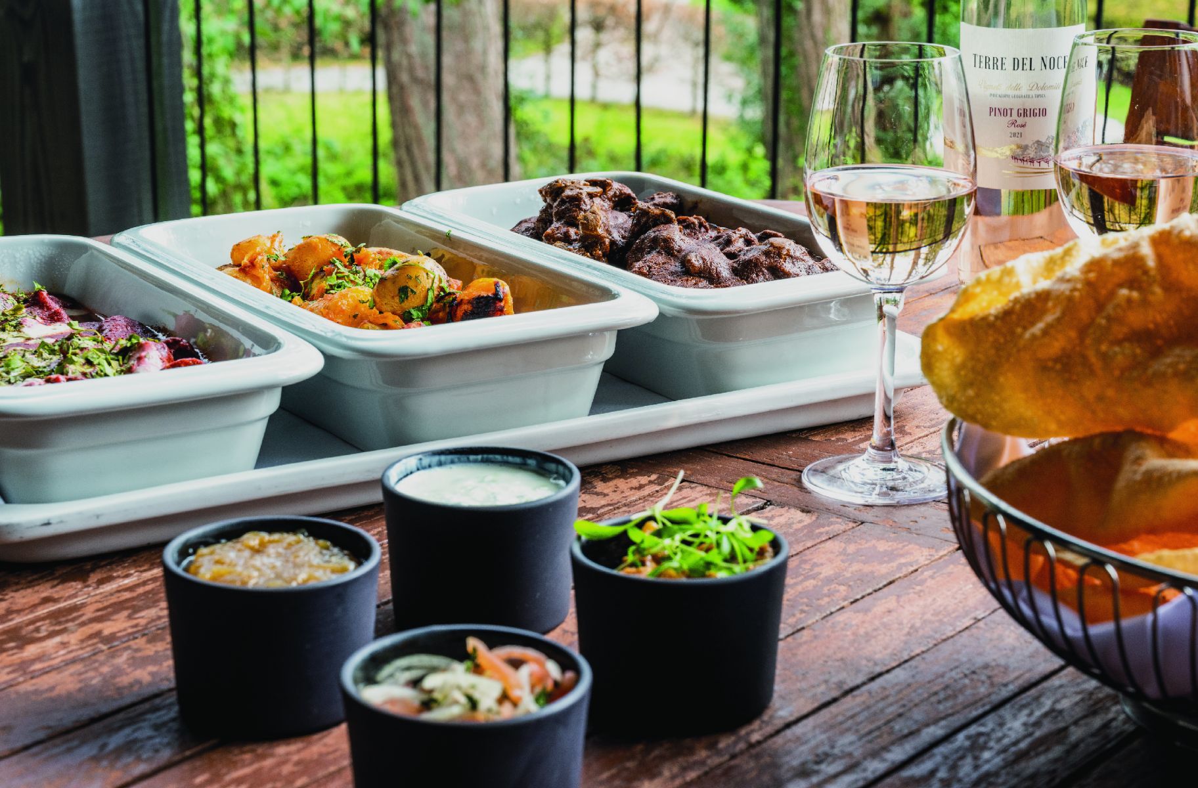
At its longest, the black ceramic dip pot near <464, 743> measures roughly 7.7 centimeters.
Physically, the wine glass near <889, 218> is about 20.1 centimeters in length.
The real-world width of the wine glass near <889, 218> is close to 6.9 centimeters.
